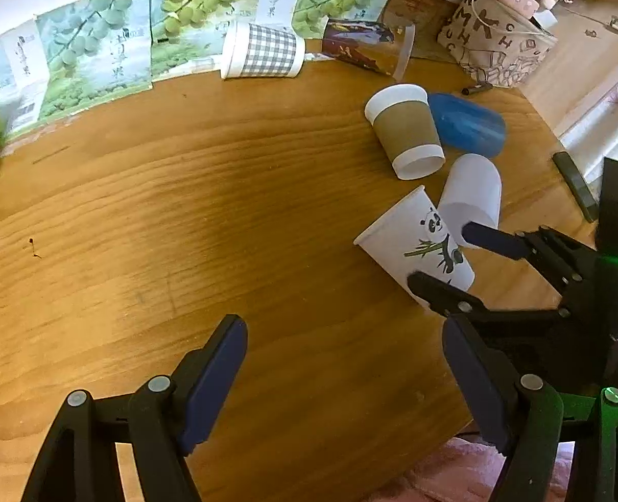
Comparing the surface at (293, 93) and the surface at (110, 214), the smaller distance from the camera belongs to the surface at (110, 214).
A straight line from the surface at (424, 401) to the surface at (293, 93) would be 0.34 metres long.
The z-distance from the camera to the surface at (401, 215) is 0.20 metres.
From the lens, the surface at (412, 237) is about 0.20 metres away.
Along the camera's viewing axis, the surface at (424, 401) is 0.23 metres out.
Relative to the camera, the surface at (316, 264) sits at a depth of 0.25 metres.
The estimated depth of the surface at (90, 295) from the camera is 0.20 metres.
